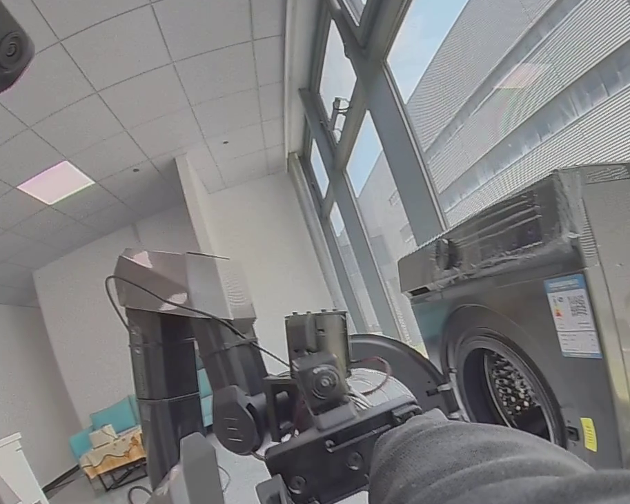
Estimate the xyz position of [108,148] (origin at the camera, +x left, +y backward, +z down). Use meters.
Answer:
(2.140, -3.660, -1.130)

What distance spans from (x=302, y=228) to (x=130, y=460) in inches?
141.43

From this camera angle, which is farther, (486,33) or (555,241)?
(486,33)

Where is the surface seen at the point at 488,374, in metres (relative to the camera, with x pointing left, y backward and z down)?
(-0.398, -0.728, 0.275)

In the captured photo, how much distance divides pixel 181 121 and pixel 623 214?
4.070m

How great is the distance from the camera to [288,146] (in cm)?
510.6

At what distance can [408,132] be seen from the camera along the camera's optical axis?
1946mm

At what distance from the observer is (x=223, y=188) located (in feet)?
18.517

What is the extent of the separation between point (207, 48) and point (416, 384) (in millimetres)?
3152

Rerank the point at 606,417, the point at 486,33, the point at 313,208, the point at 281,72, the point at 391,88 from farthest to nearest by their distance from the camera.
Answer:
the point at 313,208
the point at 281,72
the point at 391,88
the point at 486,33
the point at 606,417

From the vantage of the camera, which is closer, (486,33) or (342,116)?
(486,33)

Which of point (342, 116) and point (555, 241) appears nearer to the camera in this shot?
point (555, 241)

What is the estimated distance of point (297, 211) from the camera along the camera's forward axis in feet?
17.484

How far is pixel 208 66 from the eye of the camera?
3146 mm

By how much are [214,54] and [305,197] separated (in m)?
2.473

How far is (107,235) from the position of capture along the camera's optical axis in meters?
5.337

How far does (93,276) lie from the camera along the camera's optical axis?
5.123 m

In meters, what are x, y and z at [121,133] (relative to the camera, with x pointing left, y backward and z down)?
(1.929, -3.533, -1.226)

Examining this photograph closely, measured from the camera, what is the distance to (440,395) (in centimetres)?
77.9

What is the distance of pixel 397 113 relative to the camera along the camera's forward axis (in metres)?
1.993

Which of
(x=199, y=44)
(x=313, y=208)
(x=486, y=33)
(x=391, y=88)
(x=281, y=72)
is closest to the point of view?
(x=486, y=33)

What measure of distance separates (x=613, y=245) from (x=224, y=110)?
4046 mm

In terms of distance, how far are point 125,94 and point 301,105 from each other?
6.279 feet
